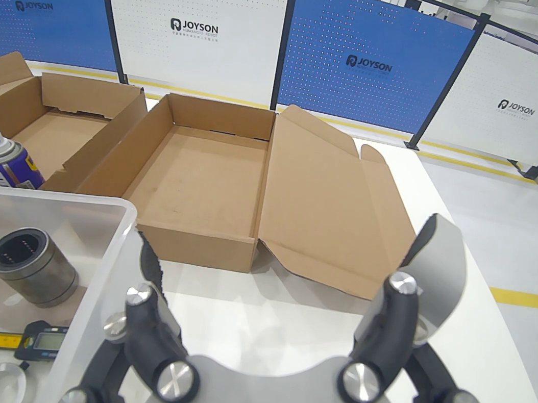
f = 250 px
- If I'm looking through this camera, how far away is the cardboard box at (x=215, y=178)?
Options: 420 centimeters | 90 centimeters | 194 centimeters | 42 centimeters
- 42 centimeters
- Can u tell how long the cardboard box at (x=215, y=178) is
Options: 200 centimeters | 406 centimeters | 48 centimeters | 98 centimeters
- 48 centimeters
